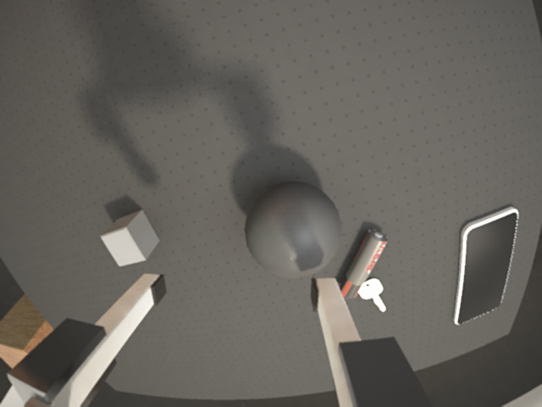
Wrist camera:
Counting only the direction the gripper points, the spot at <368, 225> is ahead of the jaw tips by 7.3 centimeters.
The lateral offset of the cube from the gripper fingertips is 9.5 centimeters left.
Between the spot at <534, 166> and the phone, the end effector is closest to the phone.
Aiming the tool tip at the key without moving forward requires 11.8 centimeters right and 5.4 centimeters down.
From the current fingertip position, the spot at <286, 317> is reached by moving 3.5 centimeters right, 9.3 centimeters down and 10.4 centimeters forward.
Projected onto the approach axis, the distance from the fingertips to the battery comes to 6.3 centimeters.
